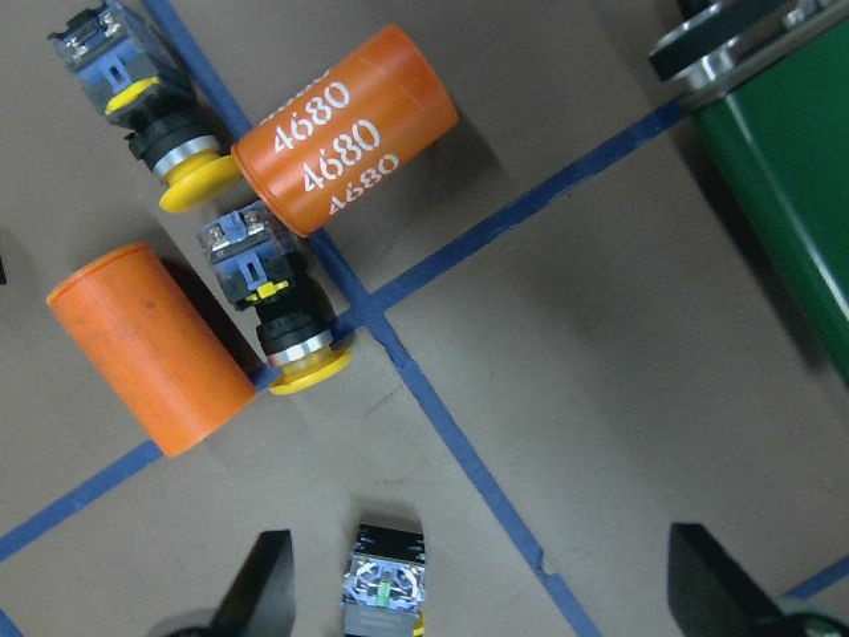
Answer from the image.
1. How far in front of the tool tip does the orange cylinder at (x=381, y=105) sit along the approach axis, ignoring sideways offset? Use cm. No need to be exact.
8 cm.
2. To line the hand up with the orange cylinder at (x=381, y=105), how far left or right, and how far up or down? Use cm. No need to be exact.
3 cm to the left; 13 cm up.
